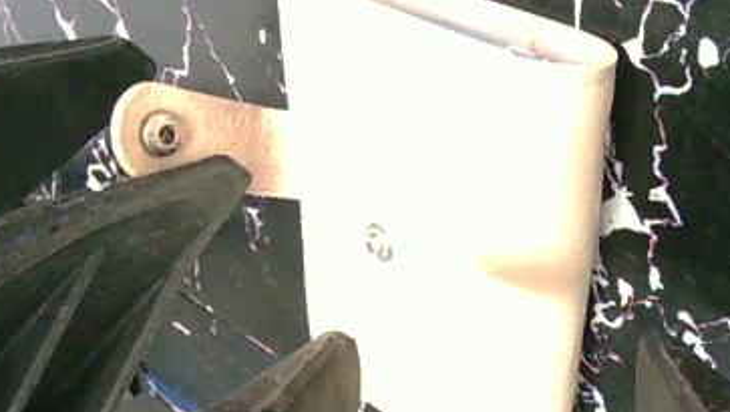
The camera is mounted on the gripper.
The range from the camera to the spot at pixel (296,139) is 0.197 m.
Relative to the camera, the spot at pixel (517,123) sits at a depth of 0.152 m.
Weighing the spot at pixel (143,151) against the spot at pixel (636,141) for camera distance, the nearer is the spot at pixel (636,141).
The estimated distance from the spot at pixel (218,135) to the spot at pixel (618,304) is 0.094 m.
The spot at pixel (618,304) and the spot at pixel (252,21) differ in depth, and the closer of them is the spot at pixel (618,304).
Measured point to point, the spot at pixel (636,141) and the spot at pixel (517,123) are 0.022 m apart.
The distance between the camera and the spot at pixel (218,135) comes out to 0.200 m.
